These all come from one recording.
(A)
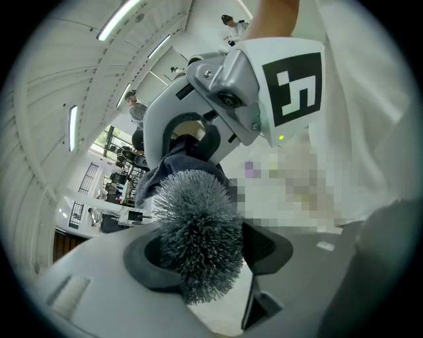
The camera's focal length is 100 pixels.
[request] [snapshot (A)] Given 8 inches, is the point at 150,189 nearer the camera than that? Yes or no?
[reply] yes
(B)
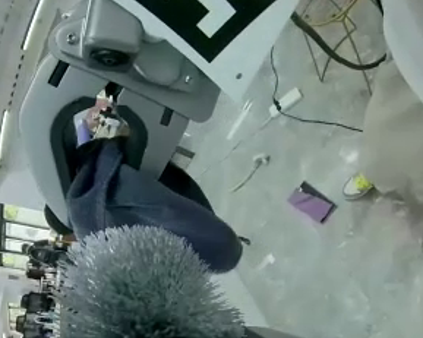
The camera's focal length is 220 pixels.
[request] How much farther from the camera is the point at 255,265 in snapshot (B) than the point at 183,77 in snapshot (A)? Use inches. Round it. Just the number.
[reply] 50
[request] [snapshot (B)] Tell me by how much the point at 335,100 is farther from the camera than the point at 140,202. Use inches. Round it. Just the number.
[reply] 45
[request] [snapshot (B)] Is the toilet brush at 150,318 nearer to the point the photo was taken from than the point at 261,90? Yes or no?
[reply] yes
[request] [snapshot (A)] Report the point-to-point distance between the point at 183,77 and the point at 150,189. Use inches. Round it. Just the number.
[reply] 4
